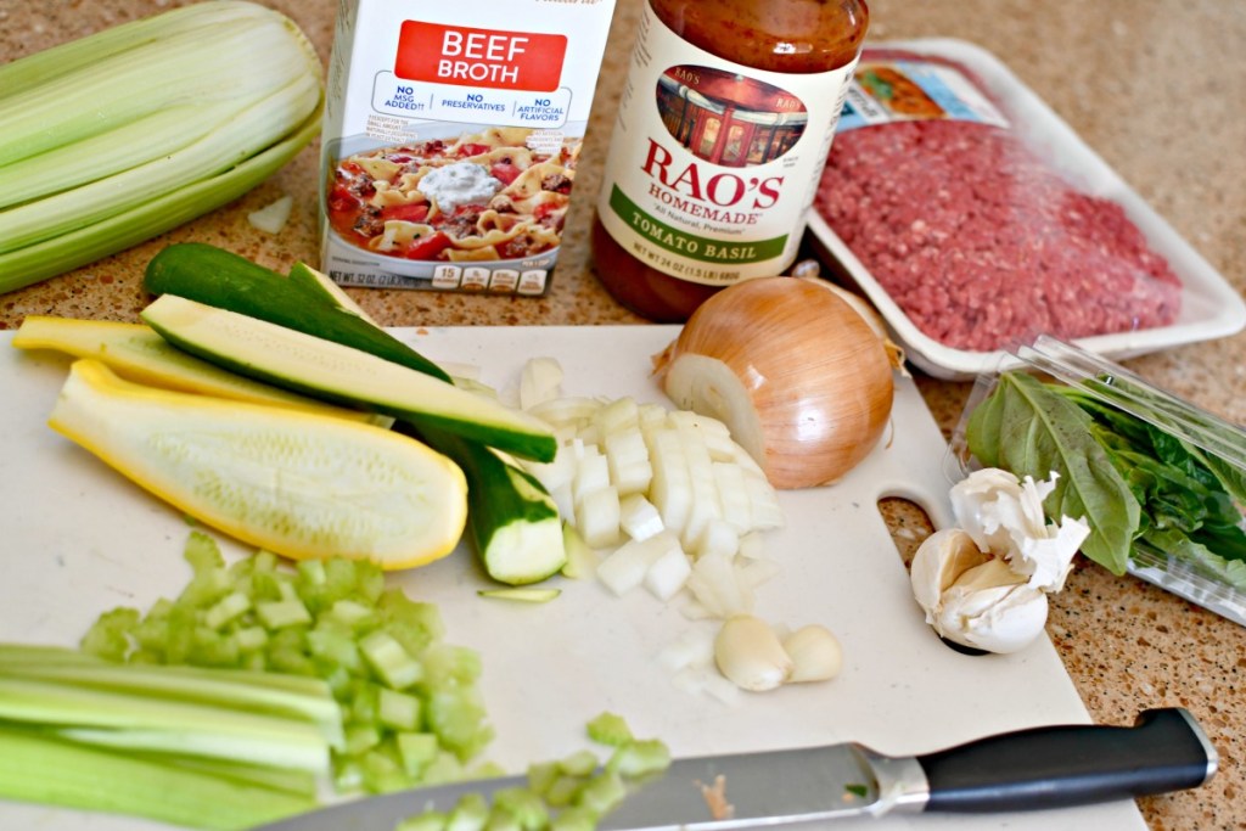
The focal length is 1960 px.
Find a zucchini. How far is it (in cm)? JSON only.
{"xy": [344, 375], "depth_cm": 66.4}
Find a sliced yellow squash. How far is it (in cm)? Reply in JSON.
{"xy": [269, 471], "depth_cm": 64.5}
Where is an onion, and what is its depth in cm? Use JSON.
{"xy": [785, 376], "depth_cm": 71.5}
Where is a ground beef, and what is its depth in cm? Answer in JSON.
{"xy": [988, 239], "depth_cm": 84.7}
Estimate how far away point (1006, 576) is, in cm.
69.4
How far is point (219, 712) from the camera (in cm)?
58.4
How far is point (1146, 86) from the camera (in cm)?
112.5
